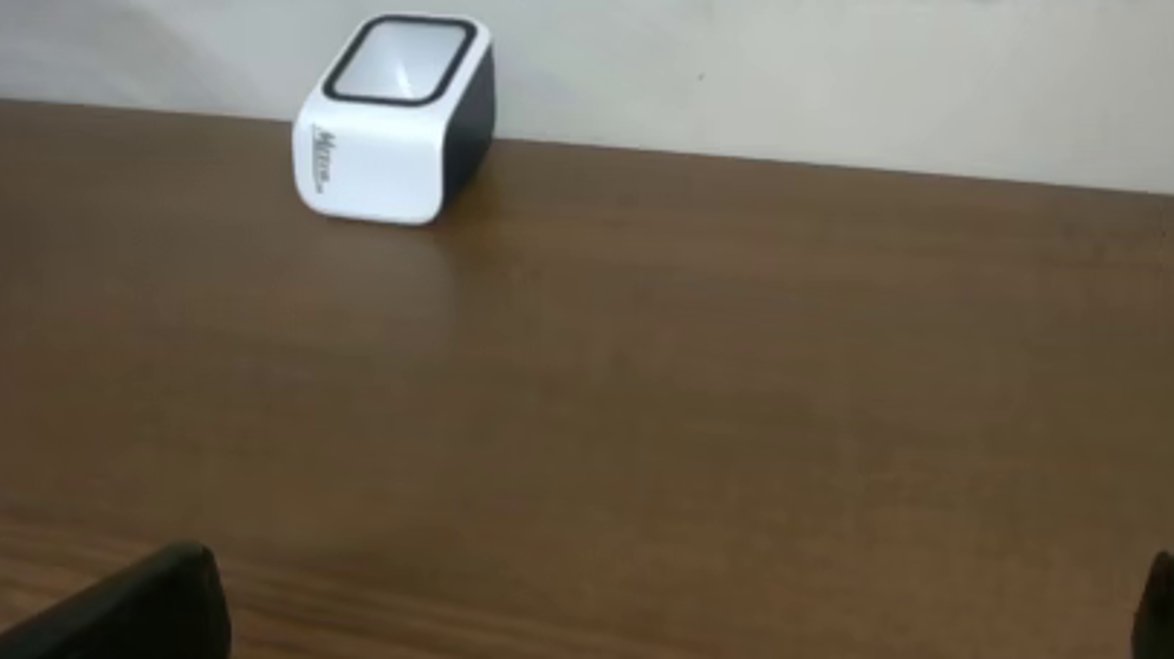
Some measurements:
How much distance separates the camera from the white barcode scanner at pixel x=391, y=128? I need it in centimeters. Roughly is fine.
51 cm
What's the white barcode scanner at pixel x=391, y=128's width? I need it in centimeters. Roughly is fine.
12 cm
